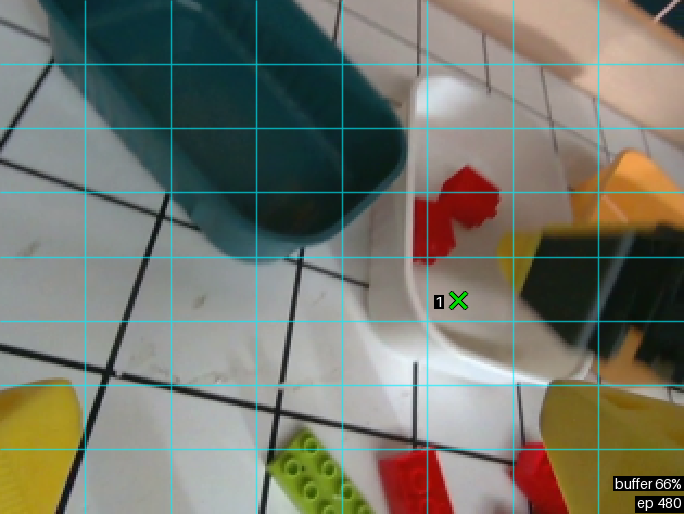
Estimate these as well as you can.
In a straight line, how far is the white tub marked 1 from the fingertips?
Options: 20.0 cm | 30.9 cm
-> 30.9 cm
